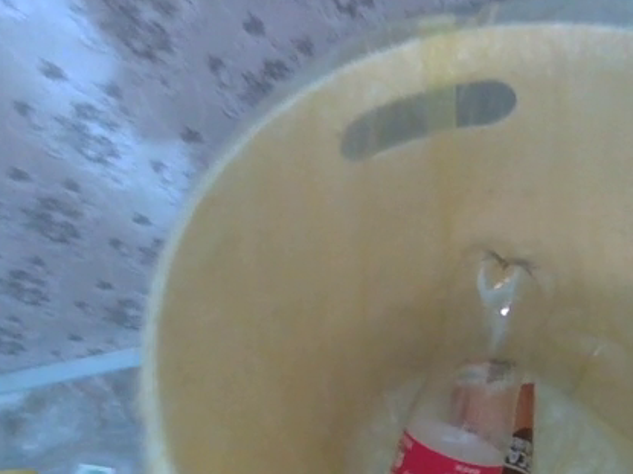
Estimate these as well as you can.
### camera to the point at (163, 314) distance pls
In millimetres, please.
193 millimetres

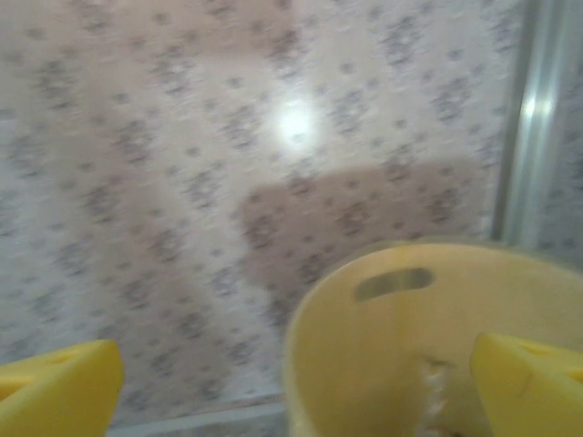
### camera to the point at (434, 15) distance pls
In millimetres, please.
352 millimetres

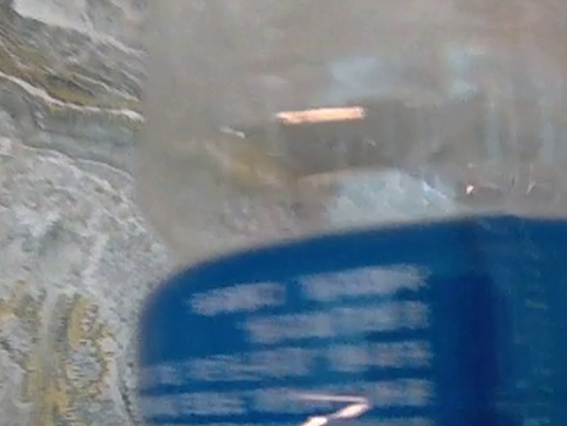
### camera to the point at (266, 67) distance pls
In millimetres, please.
126 millimetres

